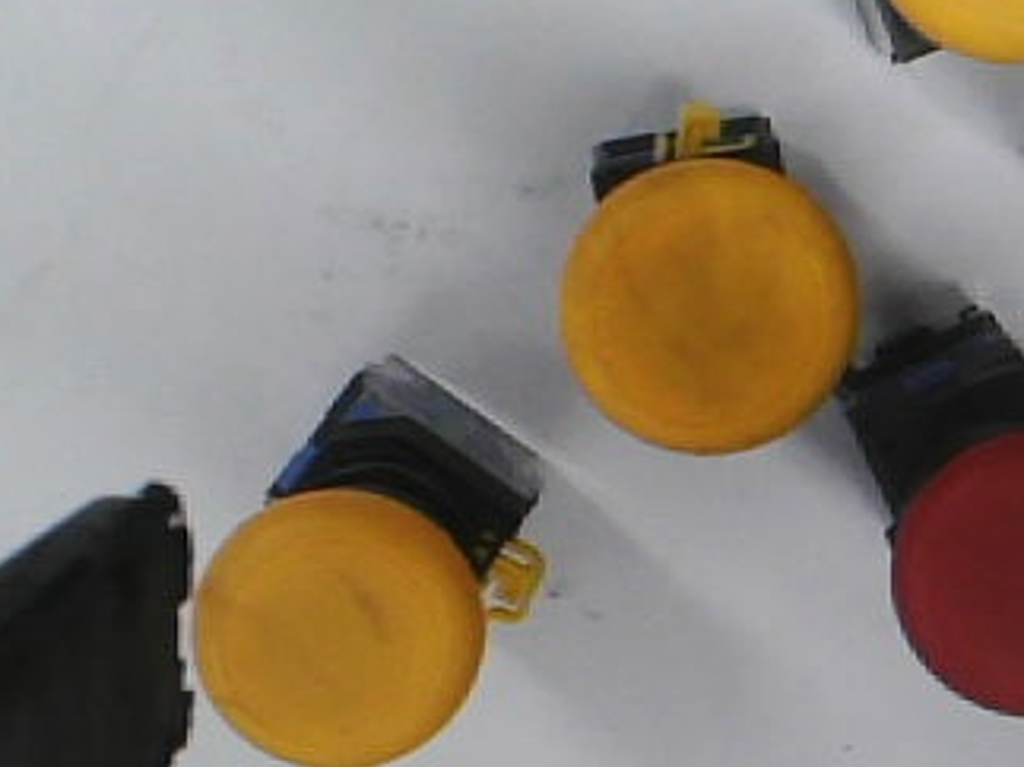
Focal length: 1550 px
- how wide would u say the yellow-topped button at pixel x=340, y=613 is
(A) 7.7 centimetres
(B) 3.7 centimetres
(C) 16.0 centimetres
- (B) 3.7 centimetres
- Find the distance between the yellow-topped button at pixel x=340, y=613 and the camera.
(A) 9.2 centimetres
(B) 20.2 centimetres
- (B) 20.2 centimetres
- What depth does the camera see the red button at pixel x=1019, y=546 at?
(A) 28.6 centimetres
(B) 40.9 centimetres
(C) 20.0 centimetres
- (C) 20.0 centimetres
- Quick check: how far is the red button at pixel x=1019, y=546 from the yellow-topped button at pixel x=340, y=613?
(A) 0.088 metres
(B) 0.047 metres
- (A) 0.088 metres
